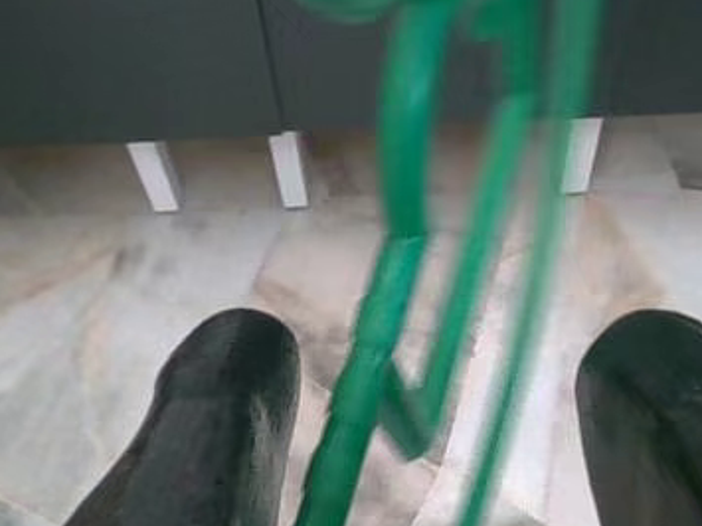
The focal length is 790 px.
### closer one? pixel 56,347 / pixel 420,234
Pixel 420,234

### closer one? pixel 175,198 / pixel 78,406
Pixel 78,406

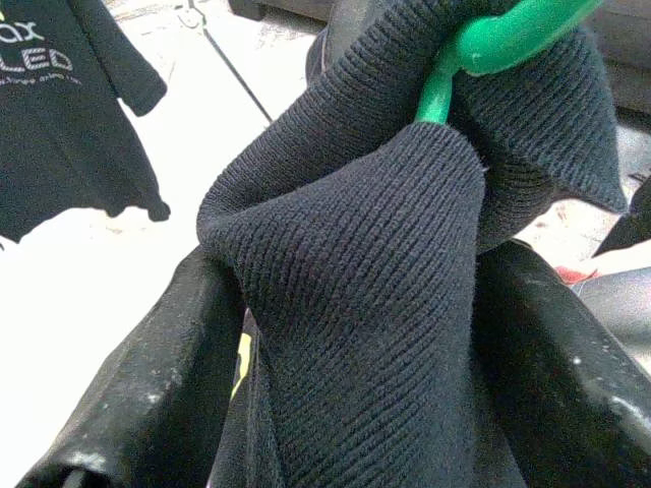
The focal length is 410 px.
### closer one? pixel 128,145 / pixel 329,407
Pixel 329,407

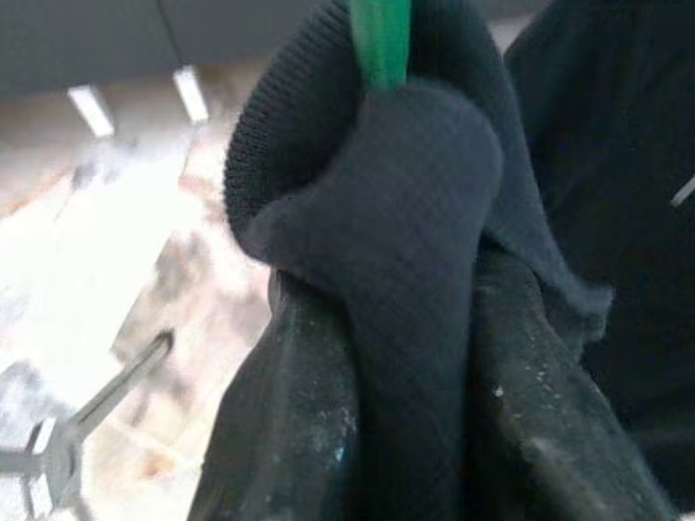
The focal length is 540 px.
### closer one? pixel 440,446 / pixel 81,78
Pixel 440,446

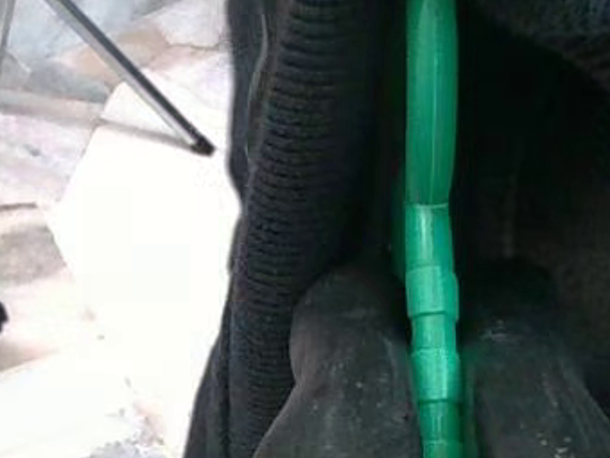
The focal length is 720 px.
### closer one? pixel 104,88 / pixel 478,320
Pixel 478,320

